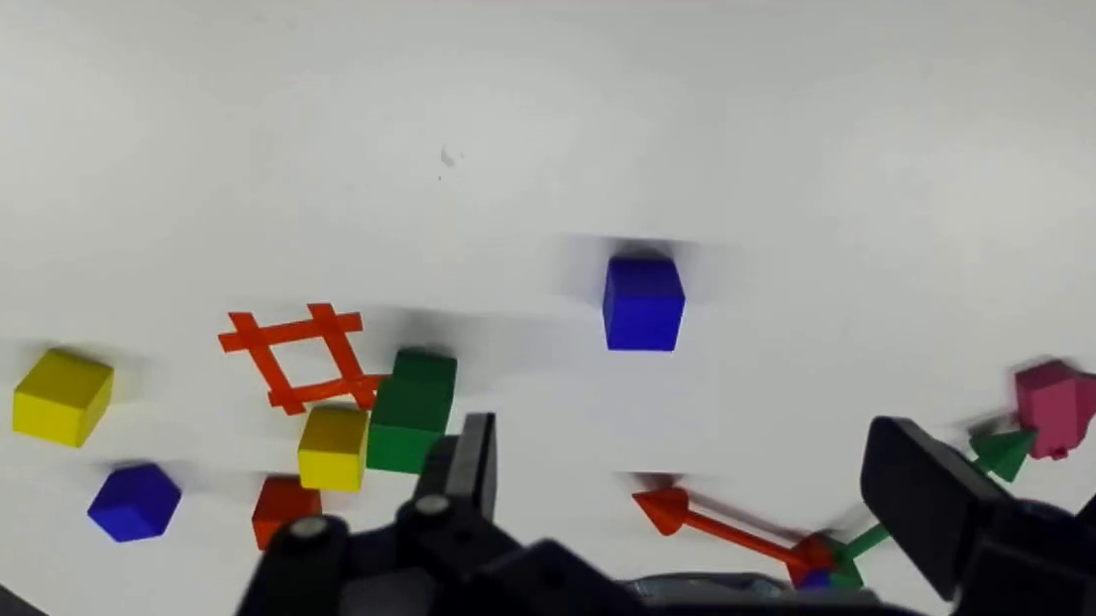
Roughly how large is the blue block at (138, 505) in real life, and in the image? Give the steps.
Real span ≈ 6.8 cm
Endpoints: (108, 476), (164, 530)
Apparent span = √((164 − 108)² + (530 − 476)²) = 78 px
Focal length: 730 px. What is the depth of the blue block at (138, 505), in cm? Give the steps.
Distance from the camera = focal length × real span / apparent span = 730 × 6.8 / 78 = 63.6 cm
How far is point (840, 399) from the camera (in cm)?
61.3
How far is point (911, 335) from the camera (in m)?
0.567
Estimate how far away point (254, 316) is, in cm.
54.3
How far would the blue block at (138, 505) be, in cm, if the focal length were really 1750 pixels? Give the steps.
Distance from the camera = focal length × real span / apparent span = 1750 × 6.8 / 78 = 152.6 cm
